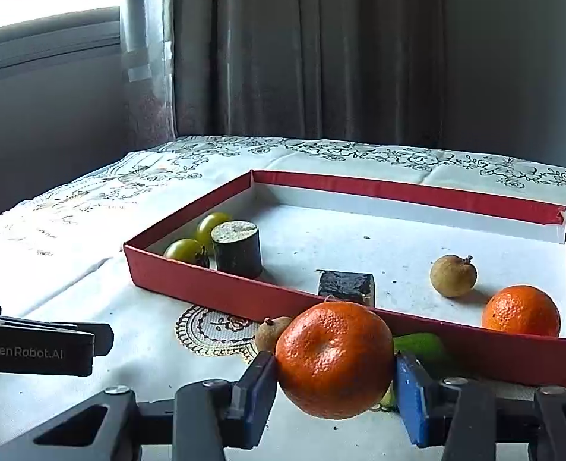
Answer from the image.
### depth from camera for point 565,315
24.2 centimetres.

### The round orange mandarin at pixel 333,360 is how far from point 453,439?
5.9 centimetres.

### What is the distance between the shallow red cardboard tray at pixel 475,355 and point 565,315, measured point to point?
9.7 centimetres.

